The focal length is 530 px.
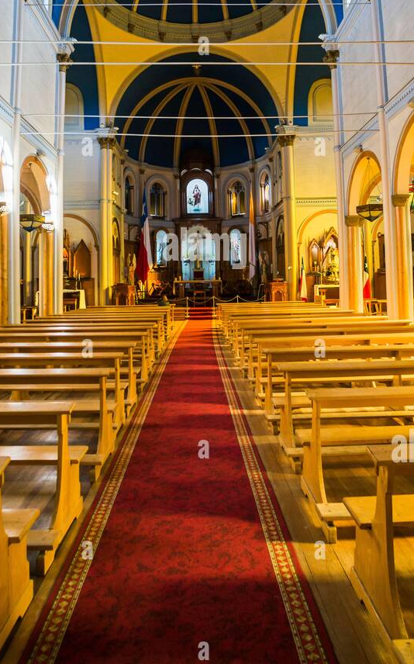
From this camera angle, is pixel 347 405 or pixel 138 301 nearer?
pixel 347 405

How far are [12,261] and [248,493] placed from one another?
825 centimetres

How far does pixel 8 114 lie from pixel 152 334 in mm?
5488

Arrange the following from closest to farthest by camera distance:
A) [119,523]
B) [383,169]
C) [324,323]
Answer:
[119,523]
[324,323]
[383,169]

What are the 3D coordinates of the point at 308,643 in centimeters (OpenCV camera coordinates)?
(39, 118, 213)

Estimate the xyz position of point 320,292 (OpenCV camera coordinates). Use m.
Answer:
(3.89, -1.40, 18.00)

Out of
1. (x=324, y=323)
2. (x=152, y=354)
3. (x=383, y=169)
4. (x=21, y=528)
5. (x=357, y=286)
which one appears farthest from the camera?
(x=357, y=286)

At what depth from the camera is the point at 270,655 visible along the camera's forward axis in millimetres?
2070

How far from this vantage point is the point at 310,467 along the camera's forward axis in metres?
3.43

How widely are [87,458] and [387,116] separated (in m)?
9.71

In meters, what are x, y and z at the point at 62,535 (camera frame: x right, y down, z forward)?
(-0.75, 1.05, 2.85)

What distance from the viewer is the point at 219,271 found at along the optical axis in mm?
27109

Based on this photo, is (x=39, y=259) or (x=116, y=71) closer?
(x=39, y=259)

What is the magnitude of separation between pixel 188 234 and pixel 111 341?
75.2 feet

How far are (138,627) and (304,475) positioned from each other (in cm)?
162

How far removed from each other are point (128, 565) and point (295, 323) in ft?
16.5

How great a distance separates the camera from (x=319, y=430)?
333cm

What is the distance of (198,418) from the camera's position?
545 cm

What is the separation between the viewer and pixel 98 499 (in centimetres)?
349

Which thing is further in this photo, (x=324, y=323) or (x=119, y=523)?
(x=324, y=323)

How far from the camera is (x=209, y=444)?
4.59 m

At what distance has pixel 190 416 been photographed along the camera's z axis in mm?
5534

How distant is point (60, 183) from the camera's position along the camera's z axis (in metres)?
14.0
